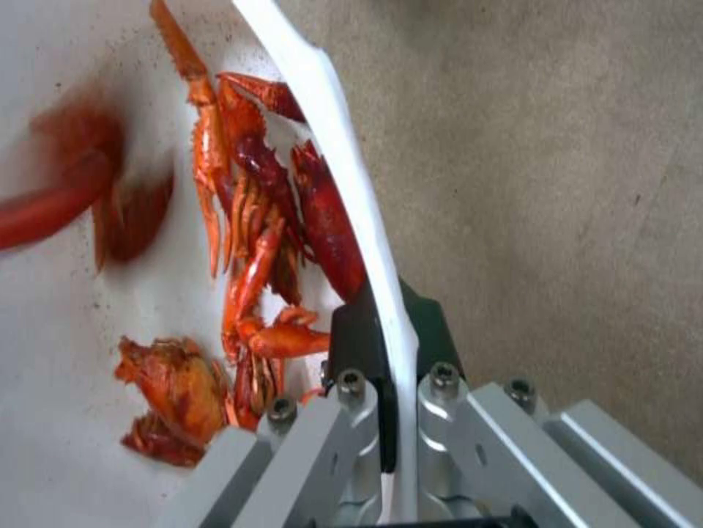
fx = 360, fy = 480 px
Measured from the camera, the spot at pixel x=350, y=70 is 764 mm away.
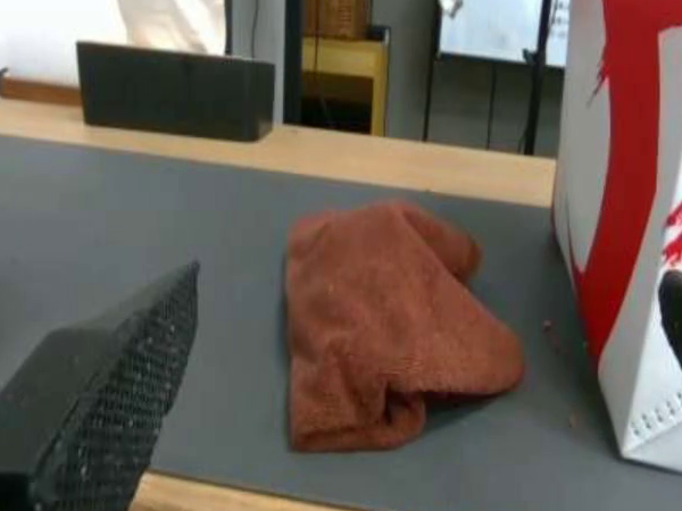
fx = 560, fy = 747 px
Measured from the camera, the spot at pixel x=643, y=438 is 221 mm away.
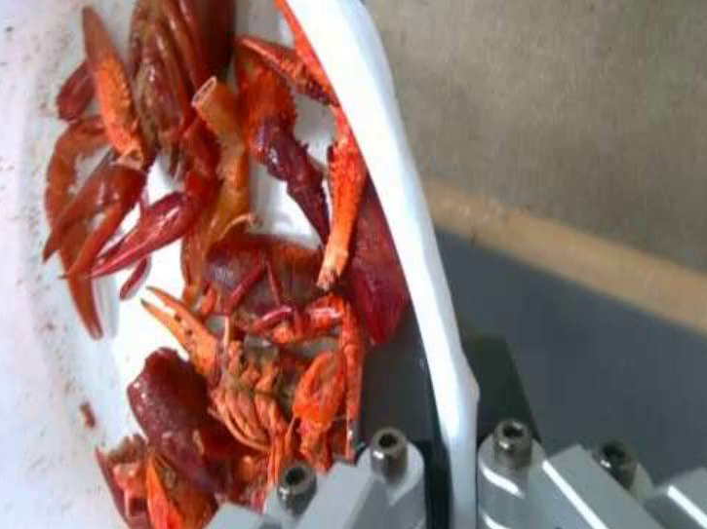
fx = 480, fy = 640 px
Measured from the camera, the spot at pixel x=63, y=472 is 203 mm away.
